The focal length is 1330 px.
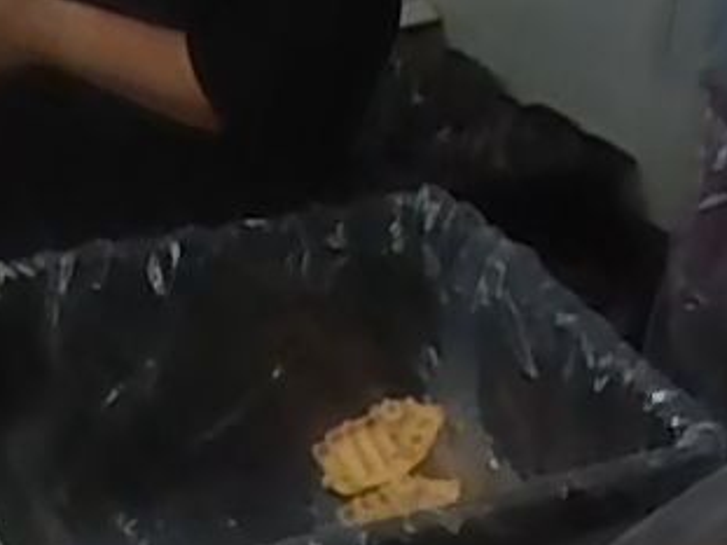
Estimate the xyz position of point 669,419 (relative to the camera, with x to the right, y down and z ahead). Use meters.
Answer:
(0.195, 0.094, 0.855)

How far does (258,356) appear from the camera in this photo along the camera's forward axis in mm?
1128

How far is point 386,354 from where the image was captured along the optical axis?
3.853 ft

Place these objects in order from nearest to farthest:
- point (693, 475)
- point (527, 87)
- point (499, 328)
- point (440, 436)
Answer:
point (693, 475)
point (499, 328)
point (440, 436)
point (527, 87)

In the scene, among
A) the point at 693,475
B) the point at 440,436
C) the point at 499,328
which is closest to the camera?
the point at 693,475

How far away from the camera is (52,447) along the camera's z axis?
1040 millimetres

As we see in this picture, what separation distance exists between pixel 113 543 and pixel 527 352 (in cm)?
36.7

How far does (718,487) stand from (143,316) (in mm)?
494

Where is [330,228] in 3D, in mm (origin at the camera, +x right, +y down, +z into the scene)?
(-27, -36, 1104)

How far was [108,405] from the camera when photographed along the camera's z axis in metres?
1.06

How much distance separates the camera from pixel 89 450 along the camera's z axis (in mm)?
1053

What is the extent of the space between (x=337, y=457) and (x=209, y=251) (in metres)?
0.23

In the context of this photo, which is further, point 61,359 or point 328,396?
point 328,396

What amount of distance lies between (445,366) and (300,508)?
0.593 feet

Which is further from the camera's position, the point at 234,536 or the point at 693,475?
the point at 234,536

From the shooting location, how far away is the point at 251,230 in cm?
109.1

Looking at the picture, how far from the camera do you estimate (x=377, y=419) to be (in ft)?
3.87

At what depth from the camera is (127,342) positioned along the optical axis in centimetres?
106.9

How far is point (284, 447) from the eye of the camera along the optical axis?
3.776 feet

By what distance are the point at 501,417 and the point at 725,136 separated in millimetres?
557

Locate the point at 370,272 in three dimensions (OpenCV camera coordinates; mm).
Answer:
(6, 0, 1137)

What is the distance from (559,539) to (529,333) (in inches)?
10.22
